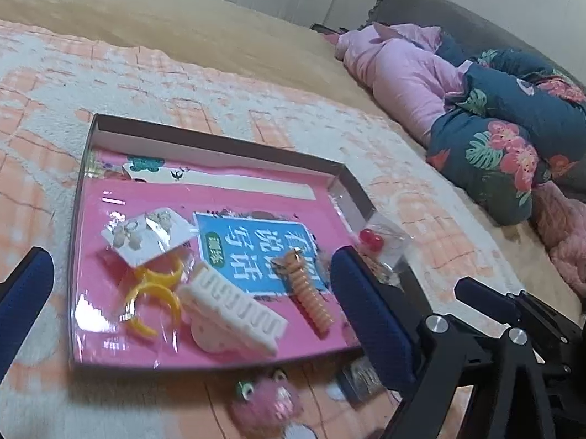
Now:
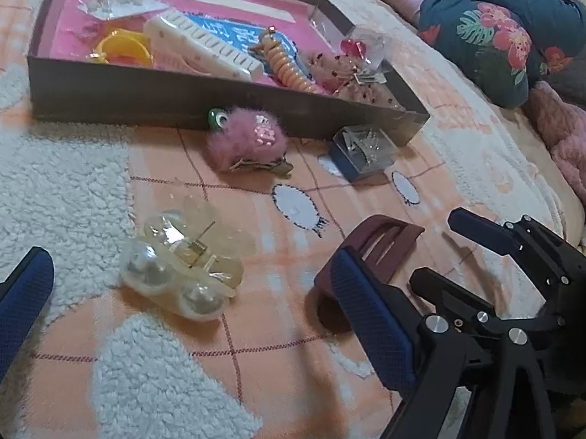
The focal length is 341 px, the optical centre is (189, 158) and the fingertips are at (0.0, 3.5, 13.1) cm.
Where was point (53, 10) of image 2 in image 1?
[78, 238]
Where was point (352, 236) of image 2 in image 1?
out of view
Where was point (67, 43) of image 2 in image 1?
[94, 279]
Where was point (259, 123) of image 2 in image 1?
[280, 399]
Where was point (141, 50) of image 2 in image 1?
[169, 296]
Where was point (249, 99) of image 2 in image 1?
[273, 367]
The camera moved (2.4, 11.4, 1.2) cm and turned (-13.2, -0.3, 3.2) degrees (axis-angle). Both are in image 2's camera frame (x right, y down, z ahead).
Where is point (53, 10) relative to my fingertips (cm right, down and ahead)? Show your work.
Same point in image 1: (78, 238)
Lens distortion: too large to triangulate
Depth ≈ 21.2 cm
Right of the camera ≈ -9.7 cm
Down from the camera ≈ -10.5 cm
From the fingertips = (right, down, depth) − fingertips = (-9.7, -10.5, 21.2) − (0.0, 3.5, 13.1) = (-9.7, -14.0, 8.1) cm
Between the fingers? no
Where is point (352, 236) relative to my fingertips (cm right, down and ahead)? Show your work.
Same point in image 1: out of view, so can't triangulate
Depth ≈ 15.4 cm
Right of the camera ≈ 8.2 cm
Down from the camera ≈ 3.9 cm
From the fingertips = (right, down, depth) − fingertips = (8.2, 3.9, 15.4) − (0.0, 3.5, 13.1) = (8.2, 0.4, 2.3) cm
Between the fingers? no
